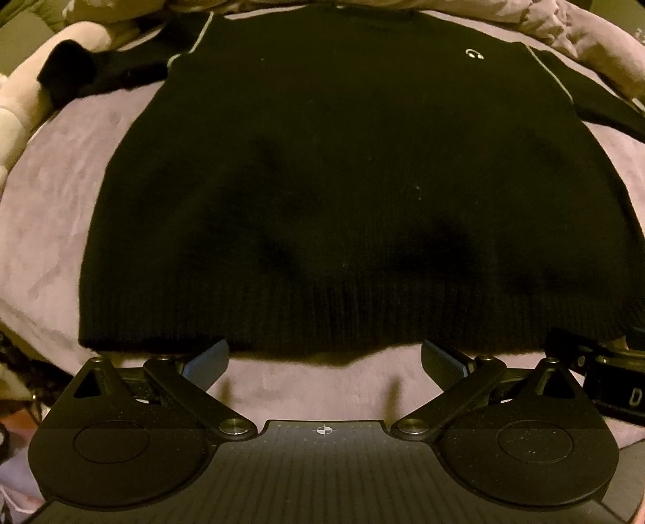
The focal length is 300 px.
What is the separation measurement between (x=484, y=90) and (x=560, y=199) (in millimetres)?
173

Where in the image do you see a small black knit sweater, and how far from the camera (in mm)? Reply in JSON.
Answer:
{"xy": [343, 181], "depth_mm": 206}

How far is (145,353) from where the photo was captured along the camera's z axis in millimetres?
179

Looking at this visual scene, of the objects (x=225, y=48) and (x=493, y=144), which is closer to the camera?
(x=493, y=144)

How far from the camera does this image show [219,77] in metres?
0.286

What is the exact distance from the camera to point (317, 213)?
0.639 ft

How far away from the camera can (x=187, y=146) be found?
0.229 m

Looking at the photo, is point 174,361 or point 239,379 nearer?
point 174,361

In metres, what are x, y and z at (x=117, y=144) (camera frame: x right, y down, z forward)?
(-0.232, -0.138, 0.262)

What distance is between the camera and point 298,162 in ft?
0.708

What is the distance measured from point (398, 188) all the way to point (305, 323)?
10.9 cm

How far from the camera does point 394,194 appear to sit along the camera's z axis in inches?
7.70

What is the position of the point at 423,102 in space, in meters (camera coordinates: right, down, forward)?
(0.100, -0.163, 0.257)

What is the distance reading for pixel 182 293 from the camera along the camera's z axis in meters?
0.180

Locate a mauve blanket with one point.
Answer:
[53,210]

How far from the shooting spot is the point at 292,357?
0.184 m

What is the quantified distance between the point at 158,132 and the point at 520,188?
1.093ft

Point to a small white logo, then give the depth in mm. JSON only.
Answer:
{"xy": [475, 53], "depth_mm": 346}

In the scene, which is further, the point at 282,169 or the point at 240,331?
the point at 282,169

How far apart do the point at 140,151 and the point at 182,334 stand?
174 mm
